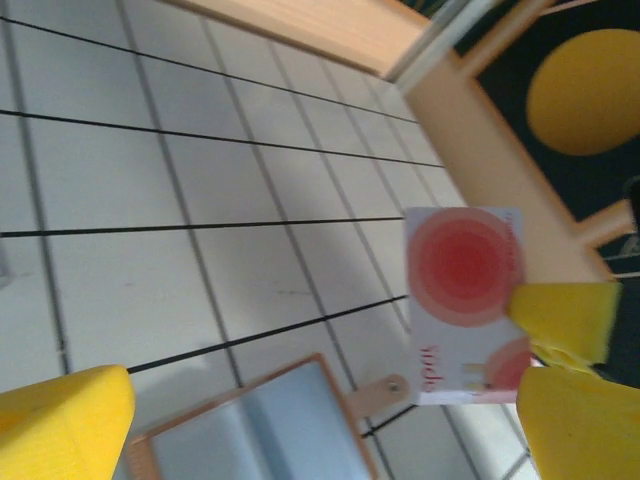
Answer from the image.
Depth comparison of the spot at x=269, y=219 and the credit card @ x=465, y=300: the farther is the spot at x=269, y=219.
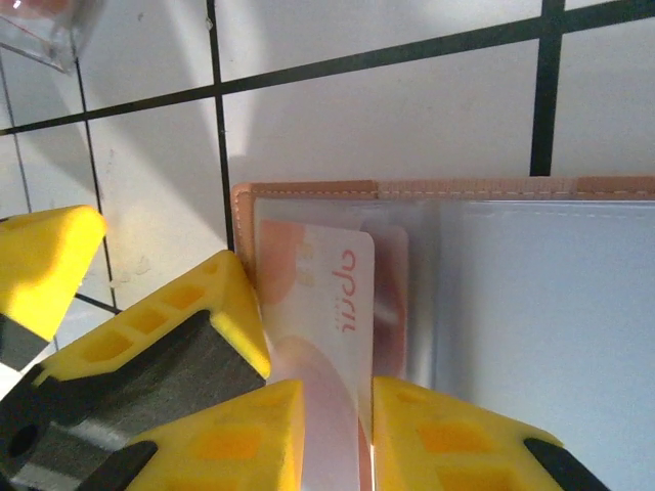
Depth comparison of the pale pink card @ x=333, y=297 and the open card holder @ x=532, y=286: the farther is the pale pink card.
